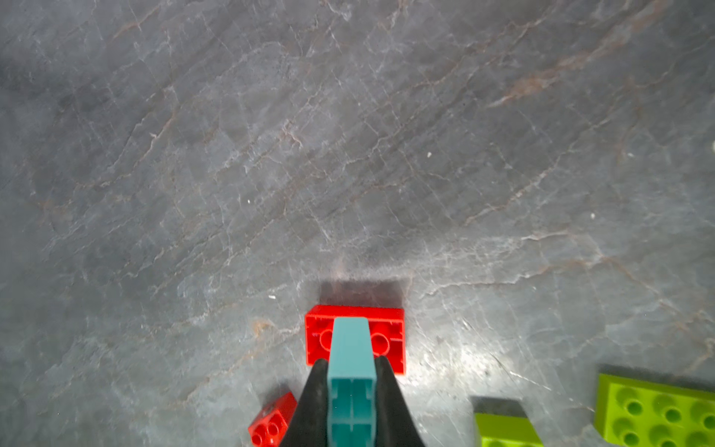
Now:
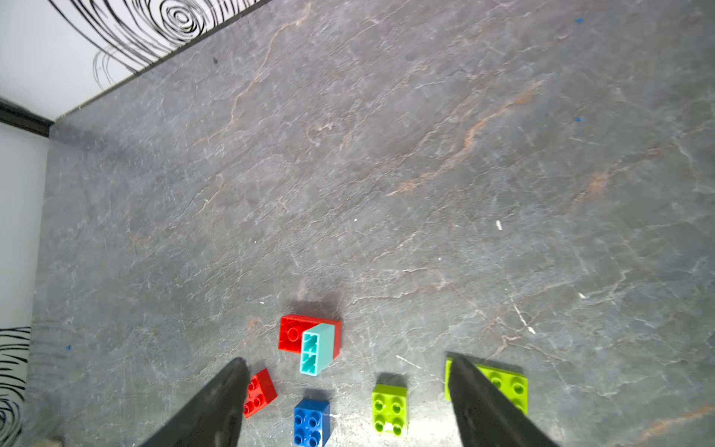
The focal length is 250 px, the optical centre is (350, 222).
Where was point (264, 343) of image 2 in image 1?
[283, 356]
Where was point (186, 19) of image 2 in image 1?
out of view
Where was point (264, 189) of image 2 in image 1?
[253, 109]
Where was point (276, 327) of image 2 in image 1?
[300, 332]
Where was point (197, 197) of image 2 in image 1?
[136, 131]
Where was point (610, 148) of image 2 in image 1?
out of view
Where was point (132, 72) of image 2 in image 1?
out of view
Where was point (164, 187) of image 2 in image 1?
[77, 118]
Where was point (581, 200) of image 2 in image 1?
out of view
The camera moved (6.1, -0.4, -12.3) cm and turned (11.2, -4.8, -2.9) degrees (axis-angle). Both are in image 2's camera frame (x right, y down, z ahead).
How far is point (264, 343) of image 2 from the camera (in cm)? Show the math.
Same point in image 1: (283, 356)
Lens distortion: small, but non-square pixels can throw off triangulation
Estimated depth ≈ 29.8 cm
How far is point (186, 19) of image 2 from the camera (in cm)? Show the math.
Same point in image 1: out of view, so can't triangulate
Estimated depth ≈ 42.9 cm
